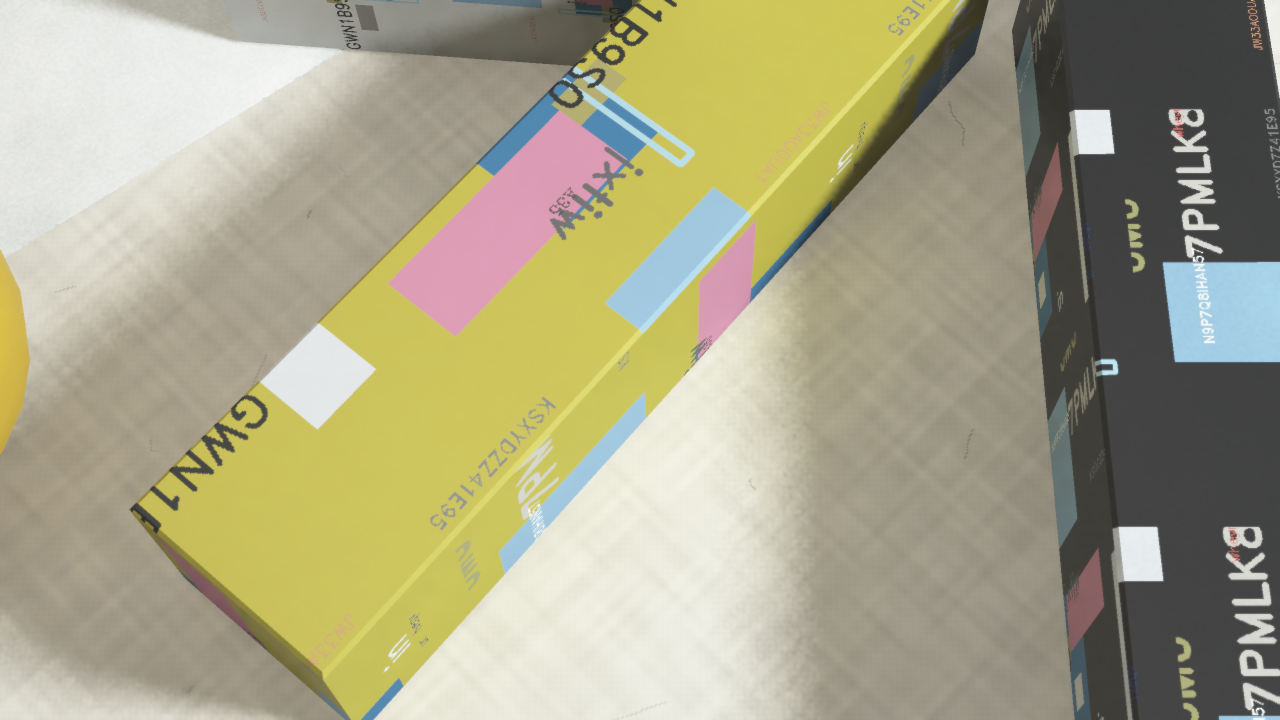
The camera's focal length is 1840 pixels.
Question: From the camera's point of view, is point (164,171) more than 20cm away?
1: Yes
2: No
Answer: 1

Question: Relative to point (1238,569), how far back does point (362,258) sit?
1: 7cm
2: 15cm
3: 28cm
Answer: 1

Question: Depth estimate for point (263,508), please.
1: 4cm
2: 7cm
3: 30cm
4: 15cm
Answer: 3

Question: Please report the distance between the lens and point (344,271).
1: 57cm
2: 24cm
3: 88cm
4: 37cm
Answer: 4

